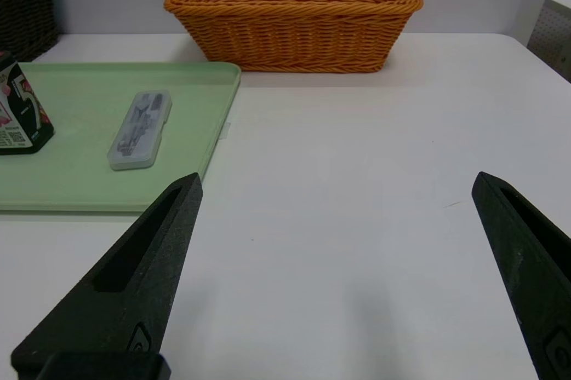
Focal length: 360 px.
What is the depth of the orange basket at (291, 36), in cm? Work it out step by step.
Physical size ≈ 24.3 cm
Edges: (190, 36), (398, 36)
Size in pixels = 398 - 190 = 208 px
Depth = focal length × physical size / size in pixels = 360 × 24.3 / 208 = 42.1 cm
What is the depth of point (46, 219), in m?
0.261
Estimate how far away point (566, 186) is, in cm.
28.2
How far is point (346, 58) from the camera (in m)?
0.434
